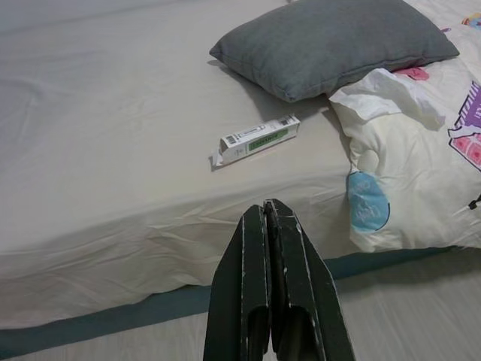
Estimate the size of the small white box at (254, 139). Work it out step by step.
Real span ≈ 15.6 cm
Edge pixels: (210, 157), (300, 121)
Span in the image = √((300 − 210)² + (157 − 121)²) = 97 px
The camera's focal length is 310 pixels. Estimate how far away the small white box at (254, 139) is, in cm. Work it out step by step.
Depth = focal length × real span / span in the image = 310 × 15.6 / 97 = 49.9 cm
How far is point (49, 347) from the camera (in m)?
0.714
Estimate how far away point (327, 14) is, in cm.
53.1
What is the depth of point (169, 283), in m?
0.570
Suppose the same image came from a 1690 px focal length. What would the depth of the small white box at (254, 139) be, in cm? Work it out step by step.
Depth = focal length × real span / span in the image = 1690 × 15.6 / 97 = 271.8 cm
